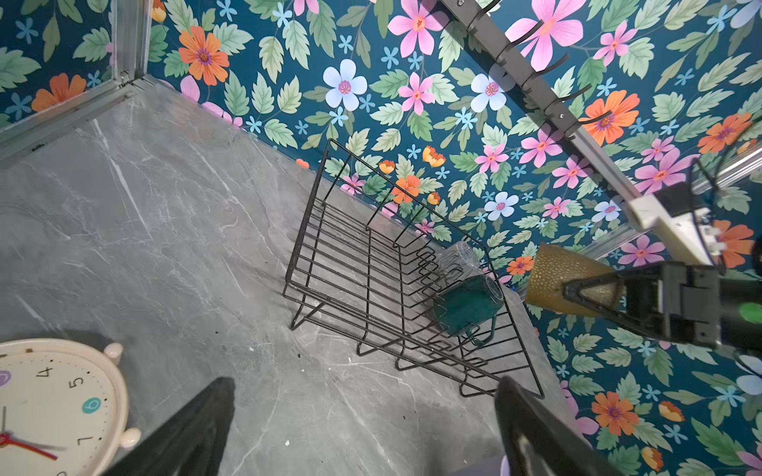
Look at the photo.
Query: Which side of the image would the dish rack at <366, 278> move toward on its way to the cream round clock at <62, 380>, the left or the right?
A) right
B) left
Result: B)
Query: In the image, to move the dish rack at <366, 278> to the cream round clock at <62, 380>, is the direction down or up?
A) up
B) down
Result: B)
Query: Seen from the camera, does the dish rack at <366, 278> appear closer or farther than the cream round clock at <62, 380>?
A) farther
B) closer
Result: A)
